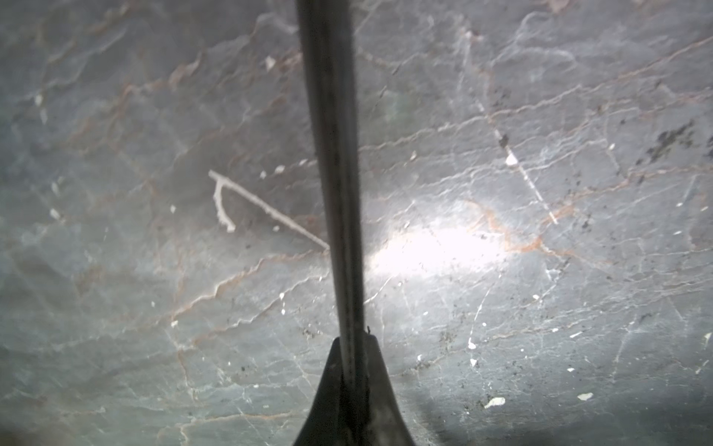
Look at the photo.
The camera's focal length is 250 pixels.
Q: So how far away from us is the surface at 530,245 in this picture?
(A) 0.109 meters
(B) 0.061 meters
A: (A) 0.109 meters
Q: How far does the surface at 90,283 lie from the point of view of this shot?
(A) 0.122 meters
(B) 0.194 meters
A: (A) 0.122 meters
Q: What's the 3D distance the surface at 369,318 to the surface at 405,152?
(A) 0.044 meters
(B) 0.014 meters
(C) 0.079 meters
(D) 0.025 meters
A: (C) 0.079 meters
Q: please estimate depth for the surface at 139,259
(A) 0.074 meters
(B) 0.183 meters
(C) 0.047 meters
(D) 0.116 meters
A: (D) 0.116 meters
